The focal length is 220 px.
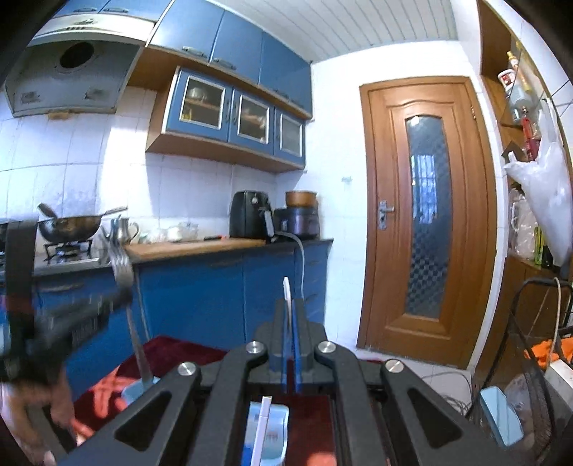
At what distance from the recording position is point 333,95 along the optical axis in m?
1.39

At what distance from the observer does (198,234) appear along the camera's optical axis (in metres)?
1.30

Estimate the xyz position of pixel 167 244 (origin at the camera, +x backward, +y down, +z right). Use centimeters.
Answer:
(-85.3, -1.8, -51.8)

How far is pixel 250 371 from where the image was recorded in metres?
0.07

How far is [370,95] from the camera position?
1.22 m

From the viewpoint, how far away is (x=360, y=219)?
1.40 meters

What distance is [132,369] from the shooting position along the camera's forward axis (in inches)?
13.06

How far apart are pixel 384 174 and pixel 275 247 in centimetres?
84.5

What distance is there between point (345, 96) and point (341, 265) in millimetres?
1298

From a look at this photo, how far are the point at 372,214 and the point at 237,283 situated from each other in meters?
0.95

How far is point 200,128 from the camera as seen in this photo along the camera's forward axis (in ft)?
2.97

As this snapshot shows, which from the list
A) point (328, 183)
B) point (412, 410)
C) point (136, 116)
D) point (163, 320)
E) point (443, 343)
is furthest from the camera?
point (328, 183)

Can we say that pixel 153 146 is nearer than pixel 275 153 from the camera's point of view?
Yes

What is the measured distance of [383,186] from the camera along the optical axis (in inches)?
50.14

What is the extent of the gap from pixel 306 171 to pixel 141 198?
3.871 feet

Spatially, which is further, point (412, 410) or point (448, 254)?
point (448, 254)

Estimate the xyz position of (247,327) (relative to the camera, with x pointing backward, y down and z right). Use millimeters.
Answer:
(-1012, 381, -194)

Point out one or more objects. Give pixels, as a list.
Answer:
- white plastic fork (287, 287)
